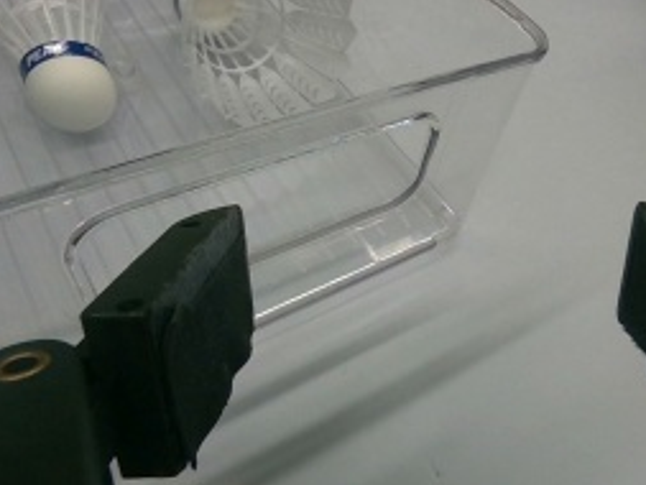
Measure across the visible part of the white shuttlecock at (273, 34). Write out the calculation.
Actual size ≈ 6.6 cm
Edges: (186, 52), (348, 19)
Apparent size = sqrt((348 - 186)^2 + (52 - 19)^2) = 165 px
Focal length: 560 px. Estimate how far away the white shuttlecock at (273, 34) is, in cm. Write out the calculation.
Distance from the camera = focal length * actual size / apparent size = 560 * 6.6 / 165 = 22.4 cm
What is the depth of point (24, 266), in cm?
9.8
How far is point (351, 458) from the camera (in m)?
0.148
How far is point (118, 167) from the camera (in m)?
0.093
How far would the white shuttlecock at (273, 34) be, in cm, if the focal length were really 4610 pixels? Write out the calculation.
Distance from the camera = focal length * actual size / apparent size = 4610 * 6.6 / 165 = 184.4 cm
